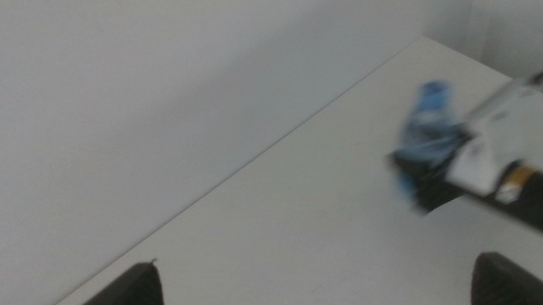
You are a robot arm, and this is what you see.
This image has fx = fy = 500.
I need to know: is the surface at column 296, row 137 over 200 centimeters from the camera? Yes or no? no
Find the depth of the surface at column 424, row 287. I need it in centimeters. about 56.4 centimeters
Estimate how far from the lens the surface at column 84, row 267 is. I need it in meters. about 0.627 meters
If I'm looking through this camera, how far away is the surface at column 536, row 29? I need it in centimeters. about 84.9 centimeters
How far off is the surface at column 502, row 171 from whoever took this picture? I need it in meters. about 0.493 meters
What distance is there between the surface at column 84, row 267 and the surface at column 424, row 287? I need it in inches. about 15.9 inches
